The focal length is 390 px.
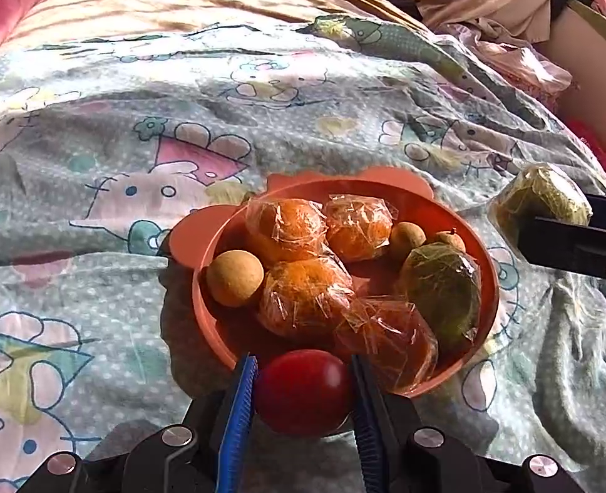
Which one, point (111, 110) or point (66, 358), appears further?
point (111, 110)

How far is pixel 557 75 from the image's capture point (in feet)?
3.571

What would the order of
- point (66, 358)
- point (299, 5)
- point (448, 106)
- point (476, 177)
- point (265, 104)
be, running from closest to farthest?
point (66, 358) → point (476, 177) → point (265, 104) → point (448, 106) → point (299, 5)

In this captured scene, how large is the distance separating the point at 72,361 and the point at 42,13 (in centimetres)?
61.7

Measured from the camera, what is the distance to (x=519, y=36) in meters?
1.357

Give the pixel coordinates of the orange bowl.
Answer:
(488, 274)

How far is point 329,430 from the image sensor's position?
0.105 meters

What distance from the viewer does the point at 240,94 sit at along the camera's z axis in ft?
1.009

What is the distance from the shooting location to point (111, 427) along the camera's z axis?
129 millimetres

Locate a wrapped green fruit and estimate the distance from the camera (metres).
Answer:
(444, 289), 0.161 metres

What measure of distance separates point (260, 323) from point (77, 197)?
128 millimetres

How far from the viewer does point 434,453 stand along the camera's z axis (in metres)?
0.068

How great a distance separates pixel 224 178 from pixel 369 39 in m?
0.345

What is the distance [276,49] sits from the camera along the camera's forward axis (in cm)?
39.3

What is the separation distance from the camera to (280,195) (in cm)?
21.8

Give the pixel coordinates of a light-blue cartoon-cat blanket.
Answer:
(19,262)

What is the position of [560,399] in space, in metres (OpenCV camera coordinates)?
(0.150, 0.086, 0.174)

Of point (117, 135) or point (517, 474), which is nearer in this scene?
point (517, 474)

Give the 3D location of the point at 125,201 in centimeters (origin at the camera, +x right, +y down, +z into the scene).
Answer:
(-9.7, -2.6, 19.5)

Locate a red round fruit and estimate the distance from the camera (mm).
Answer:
(302, 391), 103 mm

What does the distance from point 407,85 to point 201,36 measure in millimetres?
235
